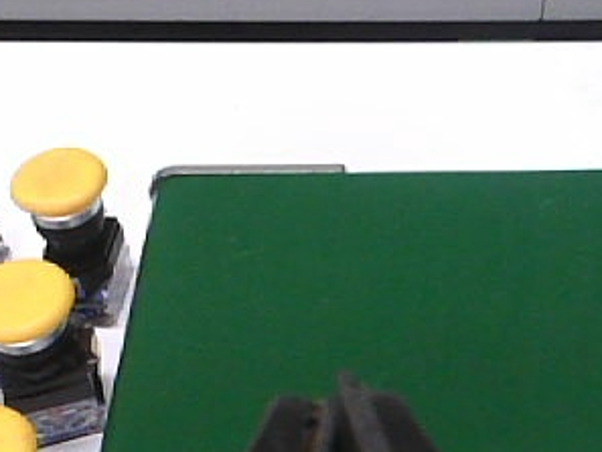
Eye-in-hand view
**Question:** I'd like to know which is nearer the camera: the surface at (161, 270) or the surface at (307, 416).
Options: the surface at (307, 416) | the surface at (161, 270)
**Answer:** the surface at (307, 416)

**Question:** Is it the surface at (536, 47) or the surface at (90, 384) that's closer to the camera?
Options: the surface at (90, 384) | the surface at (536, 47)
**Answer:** the surface at (90, 384)

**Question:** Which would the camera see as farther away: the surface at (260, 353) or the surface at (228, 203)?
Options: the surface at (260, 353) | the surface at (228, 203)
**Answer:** the surface at (228, 203)

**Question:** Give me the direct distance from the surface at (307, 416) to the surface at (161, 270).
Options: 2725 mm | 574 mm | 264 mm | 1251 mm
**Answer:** 264 mm

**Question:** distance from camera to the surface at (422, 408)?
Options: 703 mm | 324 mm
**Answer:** 324 mm

